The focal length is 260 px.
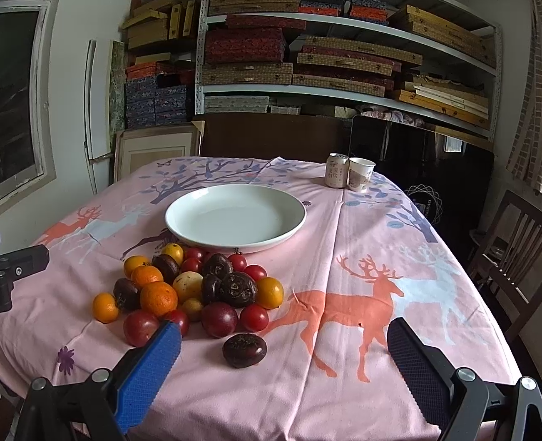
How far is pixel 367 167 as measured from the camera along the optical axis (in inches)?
25.30

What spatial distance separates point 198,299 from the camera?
0.913ft

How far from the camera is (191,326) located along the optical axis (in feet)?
0.851

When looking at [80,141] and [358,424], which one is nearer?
[358,424]

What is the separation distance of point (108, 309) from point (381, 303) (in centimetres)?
34.4

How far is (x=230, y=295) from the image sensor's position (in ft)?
0.872

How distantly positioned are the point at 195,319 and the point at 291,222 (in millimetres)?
259

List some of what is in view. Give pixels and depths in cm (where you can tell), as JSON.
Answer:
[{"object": "paper cup", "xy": [361, 174], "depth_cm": 65.6}, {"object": "empty white plate", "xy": [236, 218], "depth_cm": 49.8}, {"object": "can", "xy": [336, 170], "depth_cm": 68.2}, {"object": "wooden chair", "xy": [521, 253]}]

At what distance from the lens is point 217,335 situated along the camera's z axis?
0.792 ft

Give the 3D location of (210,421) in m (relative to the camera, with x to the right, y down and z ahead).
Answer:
(-0.052, 0.158, 0.154)

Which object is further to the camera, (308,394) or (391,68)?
(391,68)

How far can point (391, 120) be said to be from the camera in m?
1.309

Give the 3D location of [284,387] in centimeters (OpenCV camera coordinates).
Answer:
(1.0, 14.6, 19.2)

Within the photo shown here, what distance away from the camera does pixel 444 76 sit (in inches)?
53.29

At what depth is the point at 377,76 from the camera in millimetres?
1252

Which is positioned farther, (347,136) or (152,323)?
(347,136)

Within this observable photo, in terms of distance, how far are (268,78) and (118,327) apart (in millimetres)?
1433

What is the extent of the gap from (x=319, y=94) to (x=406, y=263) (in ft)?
4.054
